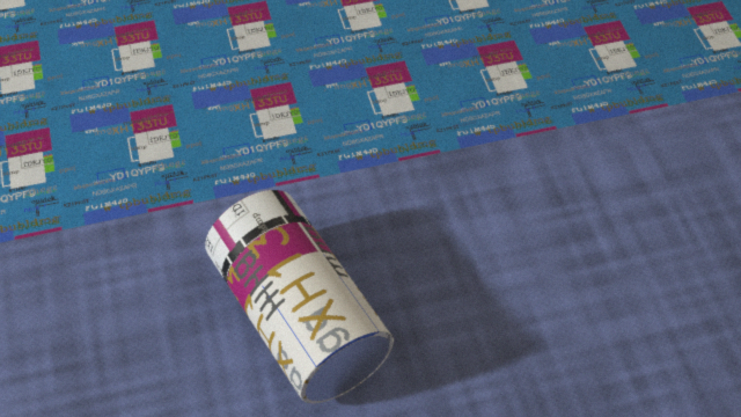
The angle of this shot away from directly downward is 35 degrees.
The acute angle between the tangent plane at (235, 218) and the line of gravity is 67 degrees.
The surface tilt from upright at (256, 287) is 41 degrees.
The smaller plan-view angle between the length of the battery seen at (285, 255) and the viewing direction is 34 degrees.
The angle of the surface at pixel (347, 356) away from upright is 0 degrees.
